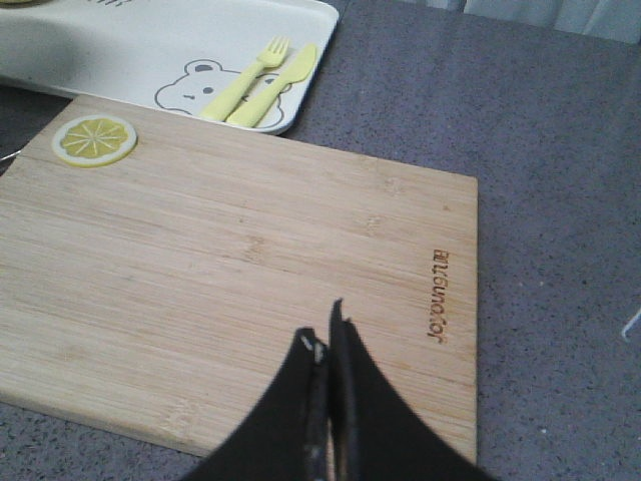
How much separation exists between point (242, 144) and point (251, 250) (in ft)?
0.347

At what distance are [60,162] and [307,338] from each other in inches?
12.21

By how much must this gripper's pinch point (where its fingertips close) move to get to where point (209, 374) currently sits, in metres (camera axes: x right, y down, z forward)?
(-0.058, 0.043, 0.138)

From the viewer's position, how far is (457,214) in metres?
0.351

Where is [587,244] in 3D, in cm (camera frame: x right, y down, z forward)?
(20.0, 1.1, 36.9)

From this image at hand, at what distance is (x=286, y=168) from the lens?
367 millimetres

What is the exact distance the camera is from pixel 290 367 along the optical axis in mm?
93

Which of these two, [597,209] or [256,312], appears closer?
[256,312]

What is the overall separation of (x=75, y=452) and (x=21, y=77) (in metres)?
0.325

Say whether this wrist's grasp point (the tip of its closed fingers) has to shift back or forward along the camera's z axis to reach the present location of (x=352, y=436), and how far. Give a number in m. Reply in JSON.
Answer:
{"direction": "back", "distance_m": 0.045}

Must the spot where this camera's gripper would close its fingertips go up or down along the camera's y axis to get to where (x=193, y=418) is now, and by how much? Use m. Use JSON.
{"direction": "down", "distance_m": 0.059}

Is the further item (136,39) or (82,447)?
(136,39)

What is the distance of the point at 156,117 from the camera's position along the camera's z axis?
394 millimetres

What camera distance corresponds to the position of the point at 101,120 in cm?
37.8

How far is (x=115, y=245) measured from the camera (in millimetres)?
305

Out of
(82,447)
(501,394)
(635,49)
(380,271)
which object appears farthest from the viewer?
(635,49)

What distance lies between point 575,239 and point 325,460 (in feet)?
1.146

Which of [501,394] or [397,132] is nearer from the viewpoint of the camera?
[501,394]

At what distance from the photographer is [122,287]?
28.5 centimetres

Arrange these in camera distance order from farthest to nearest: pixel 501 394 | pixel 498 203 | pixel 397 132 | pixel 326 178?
pixel 397 132 → pixel 498 203 → pixel 326 178 → pixel 501 394

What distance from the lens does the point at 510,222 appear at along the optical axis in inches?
14.83

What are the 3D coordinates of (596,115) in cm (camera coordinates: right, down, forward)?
(27.7, -11.2, 49.4)

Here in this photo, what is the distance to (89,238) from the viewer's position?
1.005ft

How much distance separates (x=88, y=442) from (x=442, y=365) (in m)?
0.184

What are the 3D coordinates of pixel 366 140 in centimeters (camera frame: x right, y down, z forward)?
(4.3, -7.7, 43.1)

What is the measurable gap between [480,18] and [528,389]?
1.659 feet

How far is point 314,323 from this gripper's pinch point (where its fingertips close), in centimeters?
16.5
